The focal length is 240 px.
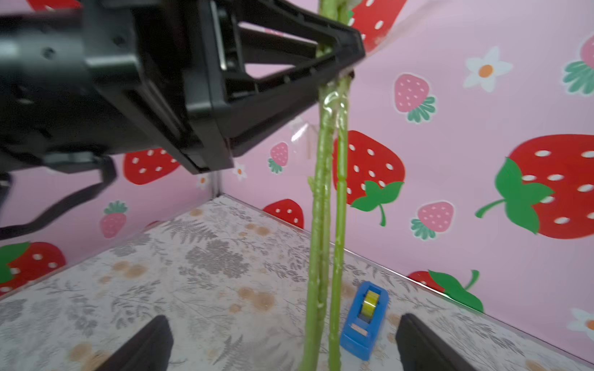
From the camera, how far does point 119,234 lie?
621mm

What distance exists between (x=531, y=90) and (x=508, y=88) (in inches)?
1.13

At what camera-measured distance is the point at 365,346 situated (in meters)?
0.383

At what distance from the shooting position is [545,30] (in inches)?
15.03

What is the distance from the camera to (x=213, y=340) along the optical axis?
38.9cm

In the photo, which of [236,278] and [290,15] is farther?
[236,278]

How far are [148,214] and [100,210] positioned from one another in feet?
0.407

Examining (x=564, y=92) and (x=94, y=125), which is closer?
(x=94, y=125)

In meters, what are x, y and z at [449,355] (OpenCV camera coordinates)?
(0.044, 0.046, 0.072)

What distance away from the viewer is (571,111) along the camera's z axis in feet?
1.286

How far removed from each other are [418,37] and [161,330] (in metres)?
0.550

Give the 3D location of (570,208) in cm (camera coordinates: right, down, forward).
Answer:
(44.5, 3.6, 42.1)

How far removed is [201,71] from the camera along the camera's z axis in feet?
0.313

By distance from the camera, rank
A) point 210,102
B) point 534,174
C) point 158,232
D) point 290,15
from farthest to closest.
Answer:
point 158,232 > point 534,174 > point 290,15 > point 210,102

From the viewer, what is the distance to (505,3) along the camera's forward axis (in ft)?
1.294

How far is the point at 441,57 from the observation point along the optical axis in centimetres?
45.2

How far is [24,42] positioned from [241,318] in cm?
44.0

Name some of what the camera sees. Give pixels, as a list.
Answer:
- stems (321, 204)
